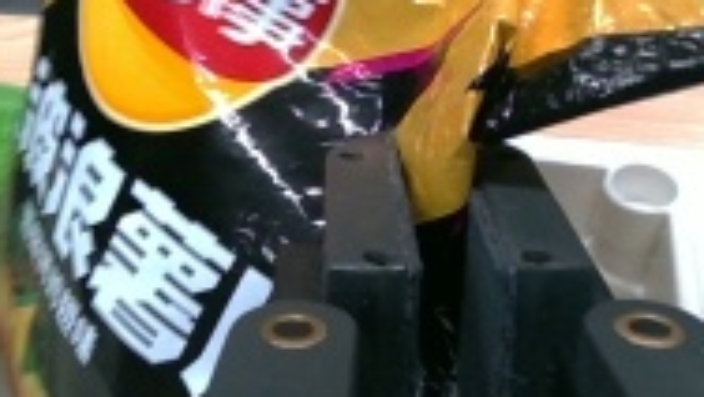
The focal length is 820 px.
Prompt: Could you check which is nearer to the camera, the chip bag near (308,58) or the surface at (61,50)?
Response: The chip bag near (308,58), I think.

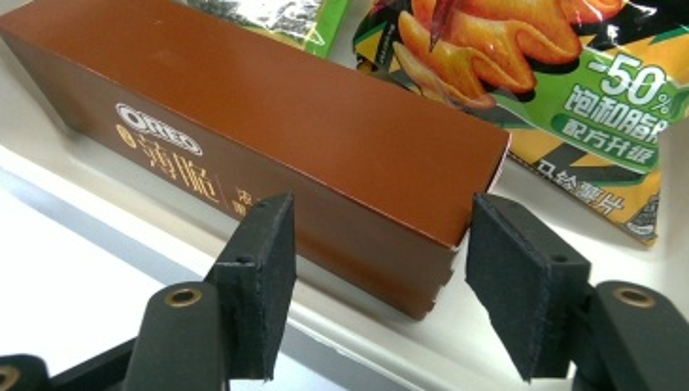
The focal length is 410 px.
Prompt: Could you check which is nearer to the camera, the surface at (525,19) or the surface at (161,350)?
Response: The surface at (161,350), I think.

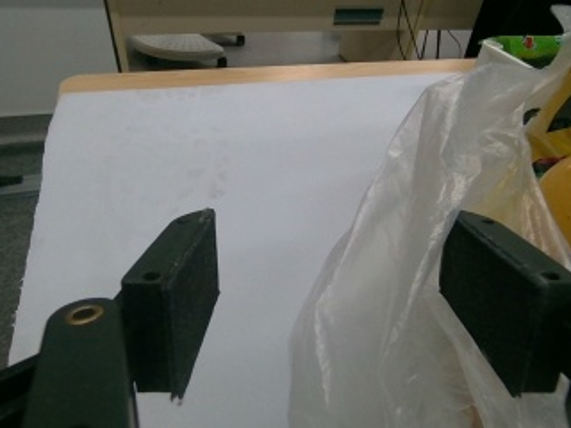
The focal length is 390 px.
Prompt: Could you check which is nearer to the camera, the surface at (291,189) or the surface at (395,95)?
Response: The surface at (291,189), I think.

